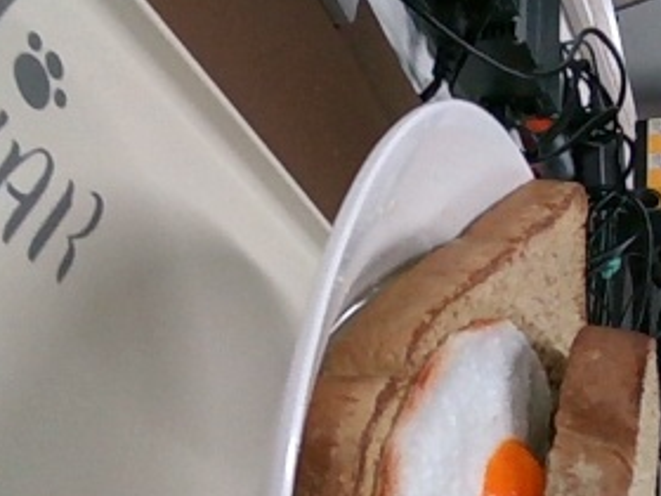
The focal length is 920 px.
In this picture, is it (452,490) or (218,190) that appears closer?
(452,490)

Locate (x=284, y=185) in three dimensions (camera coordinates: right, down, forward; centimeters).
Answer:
(-1.7, -2.3, 34.1)

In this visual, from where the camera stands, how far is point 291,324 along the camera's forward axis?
357mm

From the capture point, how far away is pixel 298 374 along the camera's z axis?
14.5cm

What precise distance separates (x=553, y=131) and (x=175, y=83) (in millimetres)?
455

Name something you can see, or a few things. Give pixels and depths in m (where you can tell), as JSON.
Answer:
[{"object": "fried egg", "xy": [475, 487], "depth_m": 0.201}, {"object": "plate", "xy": [383, 225]}]

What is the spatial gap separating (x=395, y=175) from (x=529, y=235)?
48 millimetres

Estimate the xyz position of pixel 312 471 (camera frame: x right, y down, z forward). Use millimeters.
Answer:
(-3, 42, 173)

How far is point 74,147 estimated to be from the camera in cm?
25.0

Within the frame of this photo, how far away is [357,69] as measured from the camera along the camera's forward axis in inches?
17.47

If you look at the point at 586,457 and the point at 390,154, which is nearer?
the point at 390,154

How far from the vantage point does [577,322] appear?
10.61 inches

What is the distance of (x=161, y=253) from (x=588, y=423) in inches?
5.48

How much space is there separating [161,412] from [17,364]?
63 mm

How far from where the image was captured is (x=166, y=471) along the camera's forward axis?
0.917 feet

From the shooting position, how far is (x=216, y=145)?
31.2 centimetres

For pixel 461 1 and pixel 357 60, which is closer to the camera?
pixel 357 60

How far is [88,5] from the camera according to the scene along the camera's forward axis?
25.7 cm
